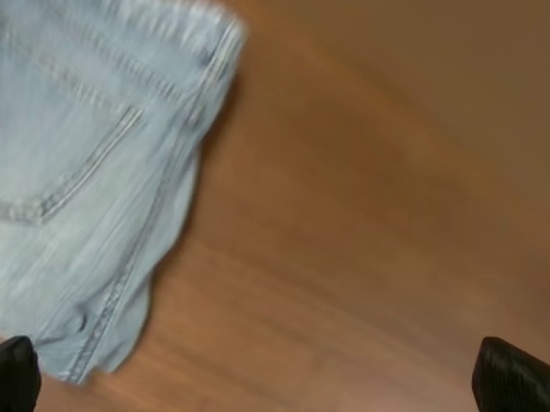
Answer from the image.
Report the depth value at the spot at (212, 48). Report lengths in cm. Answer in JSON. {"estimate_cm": 34.5}
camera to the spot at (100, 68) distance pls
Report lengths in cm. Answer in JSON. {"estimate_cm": 34.2}
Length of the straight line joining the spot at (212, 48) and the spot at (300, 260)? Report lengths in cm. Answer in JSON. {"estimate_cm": 19.7}
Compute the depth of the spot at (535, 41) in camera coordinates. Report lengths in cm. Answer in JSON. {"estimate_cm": 37.0}
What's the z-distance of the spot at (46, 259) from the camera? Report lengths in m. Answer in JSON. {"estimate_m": 0.290}
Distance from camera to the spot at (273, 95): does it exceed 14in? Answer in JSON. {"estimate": true}
